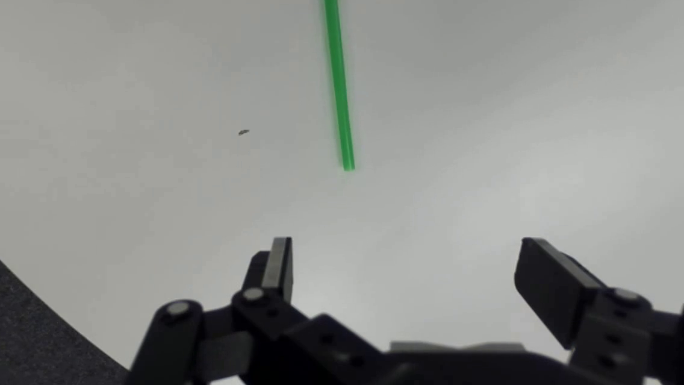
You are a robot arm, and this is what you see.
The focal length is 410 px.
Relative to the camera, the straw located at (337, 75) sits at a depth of 25.8 centimeters.
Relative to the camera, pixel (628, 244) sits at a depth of 32.7 centimeters.
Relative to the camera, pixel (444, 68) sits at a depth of 26.1 centimeters.
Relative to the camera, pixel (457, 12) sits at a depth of 24.7 centimeters.
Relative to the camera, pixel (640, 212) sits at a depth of 31.5 centimeters.
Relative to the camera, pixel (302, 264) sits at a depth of 32.2 centimeters.
